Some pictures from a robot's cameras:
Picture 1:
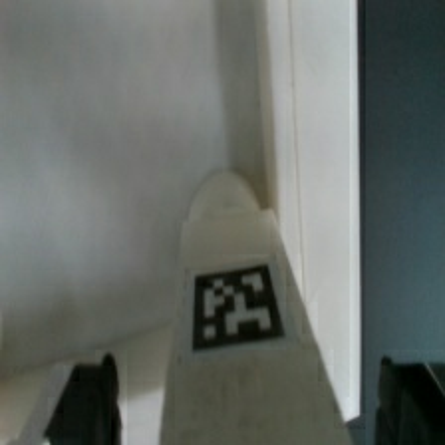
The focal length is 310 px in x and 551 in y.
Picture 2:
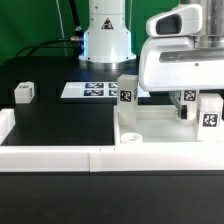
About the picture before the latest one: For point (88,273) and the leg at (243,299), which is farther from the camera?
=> point (88,273)
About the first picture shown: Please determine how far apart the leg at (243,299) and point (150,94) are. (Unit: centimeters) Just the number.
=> 7.1
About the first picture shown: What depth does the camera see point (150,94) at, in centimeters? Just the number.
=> 12.4
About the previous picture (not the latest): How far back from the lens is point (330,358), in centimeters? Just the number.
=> 12.1
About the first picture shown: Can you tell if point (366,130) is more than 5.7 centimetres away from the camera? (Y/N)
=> Y.
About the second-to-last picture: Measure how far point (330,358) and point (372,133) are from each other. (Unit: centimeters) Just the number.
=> 5.7
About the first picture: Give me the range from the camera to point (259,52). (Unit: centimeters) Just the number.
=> 12.0
